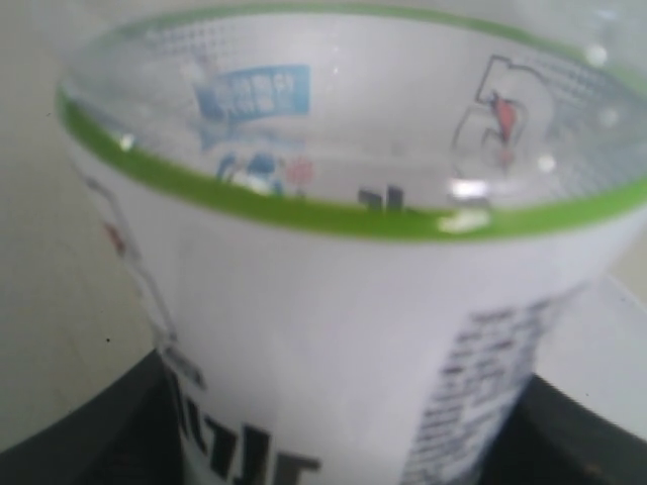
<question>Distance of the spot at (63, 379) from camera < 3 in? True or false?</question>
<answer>false</answer>
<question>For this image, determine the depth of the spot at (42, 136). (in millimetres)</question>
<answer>261</answer>
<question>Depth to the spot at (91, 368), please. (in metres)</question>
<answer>0.175</answer>
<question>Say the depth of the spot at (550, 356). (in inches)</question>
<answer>9.7</answer>
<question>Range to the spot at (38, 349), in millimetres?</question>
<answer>175</answer>
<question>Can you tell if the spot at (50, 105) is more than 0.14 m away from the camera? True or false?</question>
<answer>true</answer>
